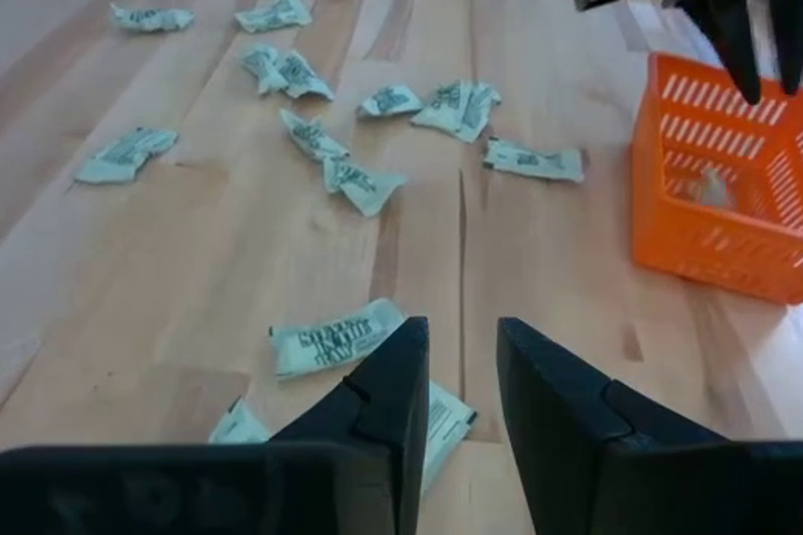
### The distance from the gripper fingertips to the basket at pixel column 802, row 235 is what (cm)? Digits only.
19.0

